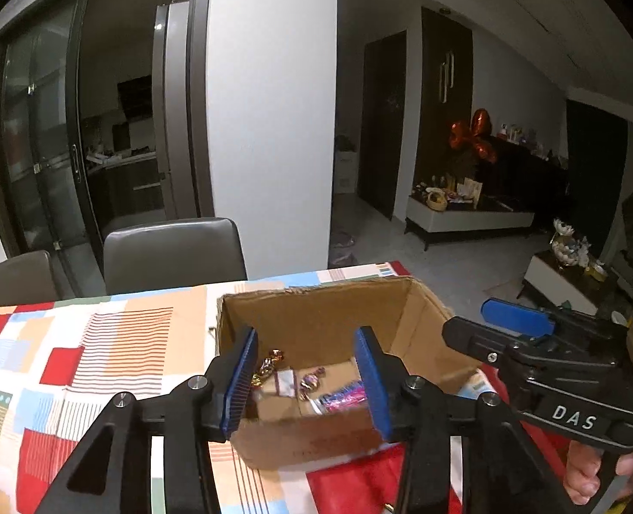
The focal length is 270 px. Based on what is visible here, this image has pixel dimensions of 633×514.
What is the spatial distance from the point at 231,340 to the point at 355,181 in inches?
135.87

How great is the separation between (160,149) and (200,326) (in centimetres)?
122.3

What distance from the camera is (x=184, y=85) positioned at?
92.8 centimetres

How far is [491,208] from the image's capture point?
2320 mm

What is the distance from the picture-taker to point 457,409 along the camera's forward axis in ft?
0.223

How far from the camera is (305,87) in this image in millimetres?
1027

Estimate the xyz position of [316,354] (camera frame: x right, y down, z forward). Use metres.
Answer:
(0.000, 0.130, 0.339)

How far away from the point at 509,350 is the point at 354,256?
2.017 metres

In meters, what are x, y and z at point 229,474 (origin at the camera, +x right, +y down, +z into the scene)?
(-0.097, 0.247, 0.214)

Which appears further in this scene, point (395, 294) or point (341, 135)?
point (341, 135)

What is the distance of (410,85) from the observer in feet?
6.637

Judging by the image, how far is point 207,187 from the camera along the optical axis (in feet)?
3.748

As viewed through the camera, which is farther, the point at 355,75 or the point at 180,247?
the point at 355,75

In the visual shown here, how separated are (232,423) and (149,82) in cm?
360.8

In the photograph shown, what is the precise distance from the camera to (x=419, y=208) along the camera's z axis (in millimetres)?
2211

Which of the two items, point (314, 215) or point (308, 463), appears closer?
point (308, 463)

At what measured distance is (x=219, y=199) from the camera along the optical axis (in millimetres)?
1187

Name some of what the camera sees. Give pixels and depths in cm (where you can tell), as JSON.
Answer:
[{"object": "open cardboard box", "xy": [322, 317], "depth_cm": 30.7}, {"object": "patchwork tablecloth", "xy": [107, 348], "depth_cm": 34.3}, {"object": "gold twist-wrapped candy", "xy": [269, 365], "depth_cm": 32.1}, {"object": "small clear-wrapped sweet", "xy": [312, 382]}, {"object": "pink-and-blue foil packet", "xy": [344, 399], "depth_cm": 29.7}]
